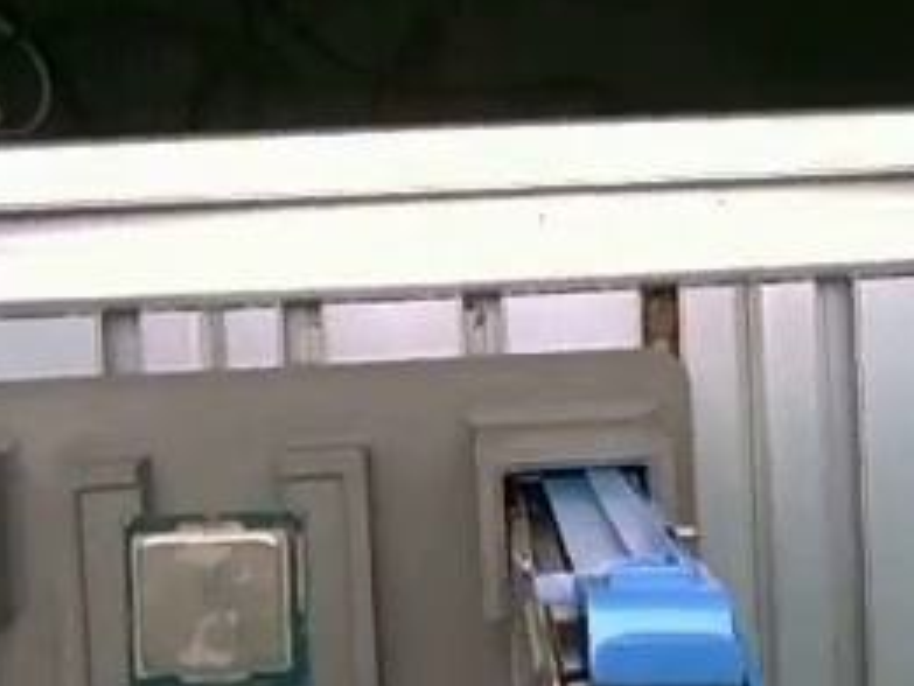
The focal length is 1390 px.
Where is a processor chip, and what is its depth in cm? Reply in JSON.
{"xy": [215, 603], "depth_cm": 28.7}
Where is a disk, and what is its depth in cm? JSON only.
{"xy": [635, 610], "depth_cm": 15.4}
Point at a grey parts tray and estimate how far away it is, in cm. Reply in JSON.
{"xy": [421, 453], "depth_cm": 30.1}
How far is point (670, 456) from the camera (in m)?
0.290
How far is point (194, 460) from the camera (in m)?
0.295
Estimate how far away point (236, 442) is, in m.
0.296
